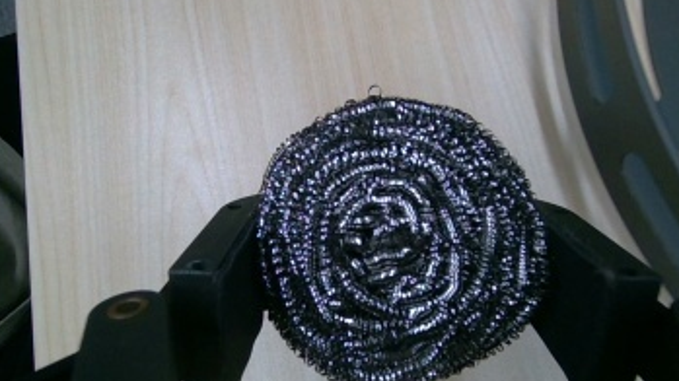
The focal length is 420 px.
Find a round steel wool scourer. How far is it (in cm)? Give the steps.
Pixel: (403, 230)
Opposite edges: (269, 312), (520, 171)
Apparent span = sqrt((520 - 269)**2 + (312 - 171)**2) = 288 px
True span ~ 4.8 cm
Distance from the camera = focal length * true span / apparent span = 420 * 4.8 / 288 = 7.0 cm
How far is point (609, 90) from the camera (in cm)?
15.2
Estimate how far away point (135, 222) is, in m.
0.17
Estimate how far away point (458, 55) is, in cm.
17.8
